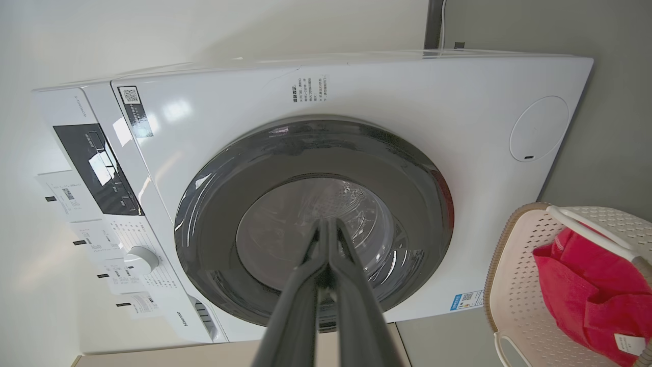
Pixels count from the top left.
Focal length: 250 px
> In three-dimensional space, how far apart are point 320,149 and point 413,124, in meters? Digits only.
0.140
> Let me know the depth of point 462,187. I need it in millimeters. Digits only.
417
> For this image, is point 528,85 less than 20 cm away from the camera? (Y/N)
N
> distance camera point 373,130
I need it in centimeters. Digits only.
31.5
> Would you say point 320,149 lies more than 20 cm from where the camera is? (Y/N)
Y
